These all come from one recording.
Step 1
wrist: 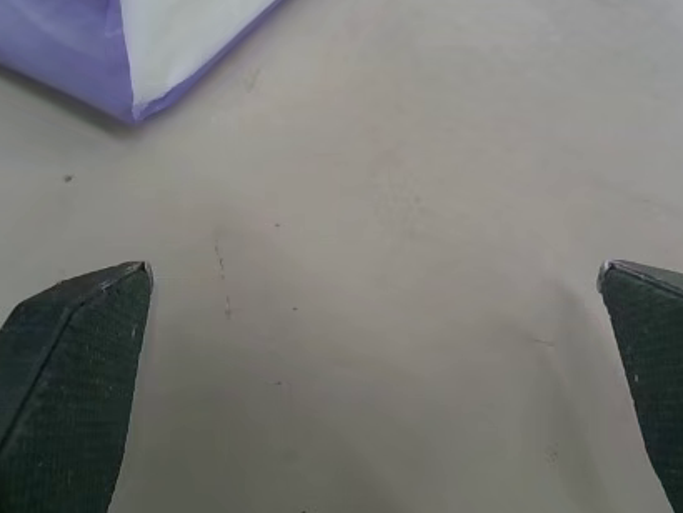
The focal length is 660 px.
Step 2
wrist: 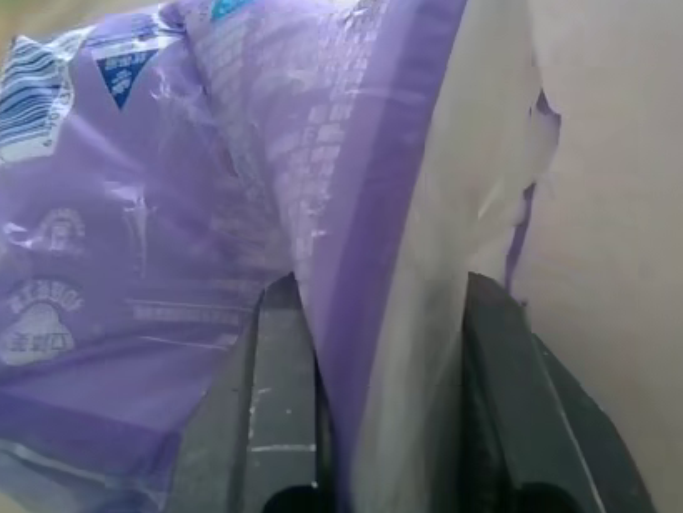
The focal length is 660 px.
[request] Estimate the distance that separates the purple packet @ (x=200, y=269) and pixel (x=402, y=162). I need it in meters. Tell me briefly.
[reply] Looks like 0.053 metres.
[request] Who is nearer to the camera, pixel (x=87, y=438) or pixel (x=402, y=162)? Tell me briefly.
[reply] Pixel (x=402, y=162), I think.
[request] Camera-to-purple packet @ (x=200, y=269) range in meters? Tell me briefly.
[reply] Depth: 0.110 metres.
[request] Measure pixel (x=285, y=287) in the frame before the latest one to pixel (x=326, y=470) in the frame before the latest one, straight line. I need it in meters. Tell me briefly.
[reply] I get 0.033 metres.
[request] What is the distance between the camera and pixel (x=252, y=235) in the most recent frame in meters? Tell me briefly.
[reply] Estimated at 0.110 metres.
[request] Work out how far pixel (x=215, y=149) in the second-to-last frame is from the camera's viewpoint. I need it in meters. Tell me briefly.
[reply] 0.132 metres, roughly.
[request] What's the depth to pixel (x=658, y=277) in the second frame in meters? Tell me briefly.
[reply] It's roughly 0.126 metres from the lens.
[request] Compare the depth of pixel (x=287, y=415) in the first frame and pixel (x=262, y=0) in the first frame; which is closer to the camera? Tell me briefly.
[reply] The closer one is pixel (x=287, y=415) in the first frame.
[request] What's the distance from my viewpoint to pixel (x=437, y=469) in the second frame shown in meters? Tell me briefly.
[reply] About 0.068 metres from the camera.
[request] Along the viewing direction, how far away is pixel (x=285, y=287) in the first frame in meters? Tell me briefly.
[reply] The depth is 0.116 metres.
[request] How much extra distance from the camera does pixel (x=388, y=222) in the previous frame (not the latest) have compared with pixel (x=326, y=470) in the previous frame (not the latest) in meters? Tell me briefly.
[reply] 0.029 metres.
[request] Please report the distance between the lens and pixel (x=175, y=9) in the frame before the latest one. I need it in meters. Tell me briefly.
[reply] I'd estimate 0.120 metres.
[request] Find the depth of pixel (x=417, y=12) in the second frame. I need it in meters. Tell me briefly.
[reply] That's 0.076 metres.
